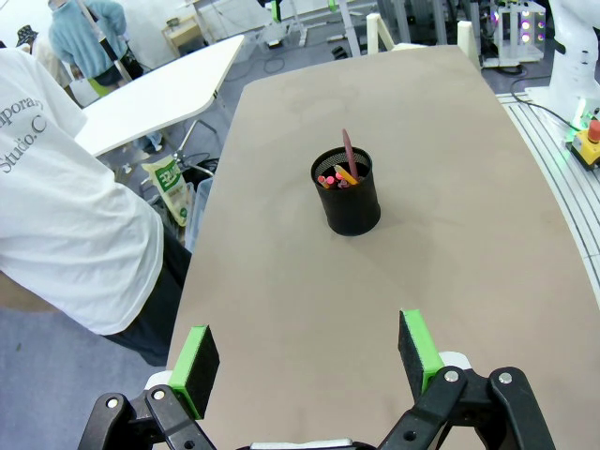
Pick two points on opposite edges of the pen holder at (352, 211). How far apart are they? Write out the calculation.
Actual size ≈ 7.2 cm
Edges: (322, 200), (373, 182)
Size in pixels = √((373 - 322)² + (200 - 182)²) = 54 px
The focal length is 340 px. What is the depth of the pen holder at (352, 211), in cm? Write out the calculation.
Distance = focal length · actual size / size in pixels = 340 · 7.2 / 54 = 45.3 cm
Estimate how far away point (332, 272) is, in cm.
46.5
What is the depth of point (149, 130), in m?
0.964
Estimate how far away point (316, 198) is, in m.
0.556
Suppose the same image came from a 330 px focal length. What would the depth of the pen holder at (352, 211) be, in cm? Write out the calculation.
Distance = focal length · actual size / size in pixels = 330 · 7.2 / 54 = 44.0 cm
